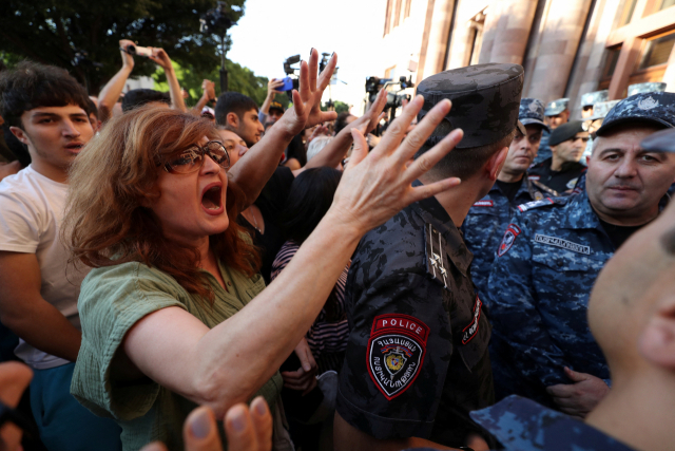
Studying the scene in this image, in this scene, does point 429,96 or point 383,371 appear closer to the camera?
point 383,371

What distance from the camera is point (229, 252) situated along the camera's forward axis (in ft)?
5.49

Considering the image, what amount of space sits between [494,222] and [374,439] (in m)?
2.44

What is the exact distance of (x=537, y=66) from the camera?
1006 centimetres

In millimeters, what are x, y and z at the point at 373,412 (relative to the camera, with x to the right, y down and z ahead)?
(129, 664, 1124)

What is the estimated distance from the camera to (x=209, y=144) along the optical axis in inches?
59.9

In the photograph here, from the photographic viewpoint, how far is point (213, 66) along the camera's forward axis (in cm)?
1867

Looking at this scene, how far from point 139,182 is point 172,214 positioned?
0.59 ft

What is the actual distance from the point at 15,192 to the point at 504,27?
13594 millimetres

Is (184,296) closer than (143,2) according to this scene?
Yes

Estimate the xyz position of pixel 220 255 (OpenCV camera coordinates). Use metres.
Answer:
(-0.61, 0.16, 1.67)

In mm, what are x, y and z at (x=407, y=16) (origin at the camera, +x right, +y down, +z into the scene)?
(5727, -17051, 25812)

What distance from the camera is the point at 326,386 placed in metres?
1.91

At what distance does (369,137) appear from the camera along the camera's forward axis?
4625 millimetres

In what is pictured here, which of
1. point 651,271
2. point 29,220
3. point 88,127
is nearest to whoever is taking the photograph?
point 651,271

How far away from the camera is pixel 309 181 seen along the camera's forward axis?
2312mm

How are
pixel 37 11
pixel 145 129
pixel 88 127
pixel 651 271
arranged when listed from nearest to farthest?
pixel 651 271 → pixel 145 129 → pixel 88 127 → pixel 37 11

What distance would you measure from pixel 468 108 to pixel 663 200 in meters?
1.81

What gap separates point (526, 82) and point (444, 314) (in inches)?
477

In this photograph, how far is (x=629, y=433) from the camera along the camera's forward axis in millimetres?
558

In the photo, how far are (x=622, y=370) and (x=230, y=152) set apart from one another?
10.2 ft

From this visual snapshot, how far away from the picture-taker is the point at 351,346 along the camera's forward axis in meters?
1.22
